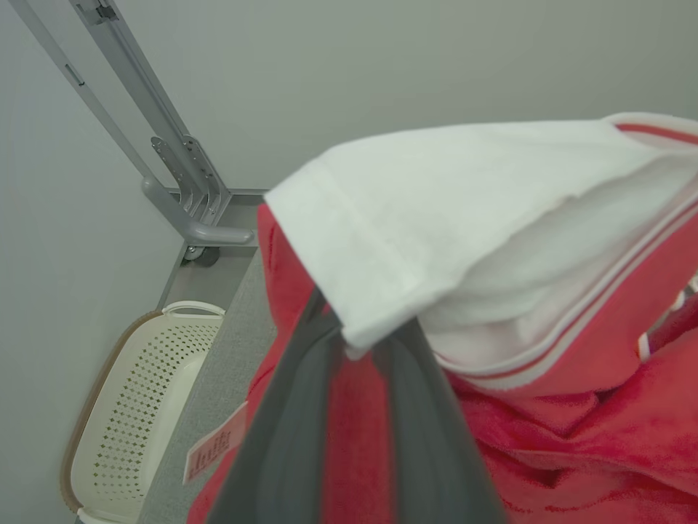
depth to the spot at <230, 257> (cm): 66.5
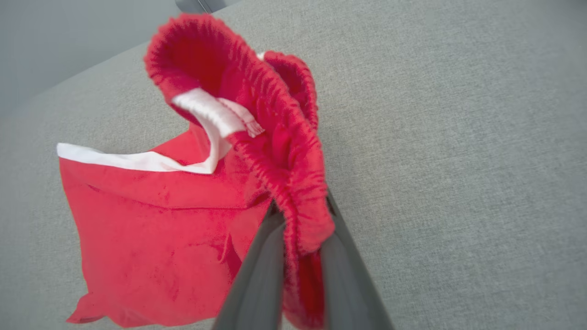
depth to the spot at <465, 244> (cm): 14.6
